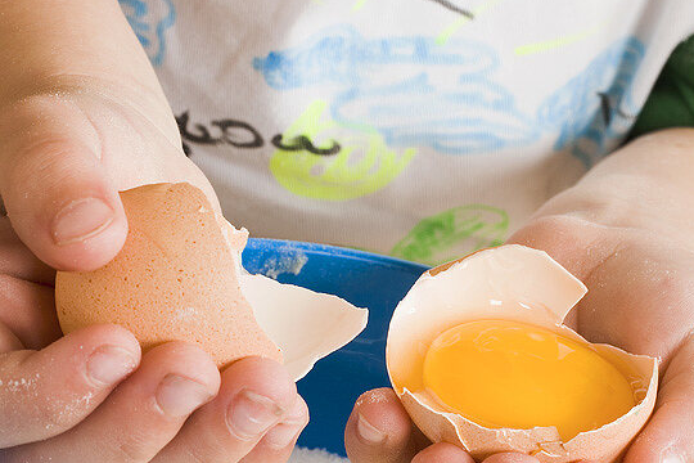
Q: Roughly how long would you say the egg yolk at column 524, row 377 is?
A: 0.042m, roughly.
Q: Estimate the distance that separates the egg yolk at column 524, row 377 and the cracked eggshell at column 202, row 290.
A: They're about 0.070m apart.
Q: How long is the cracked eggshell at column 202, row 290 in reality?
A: Best guess, 0.053m.
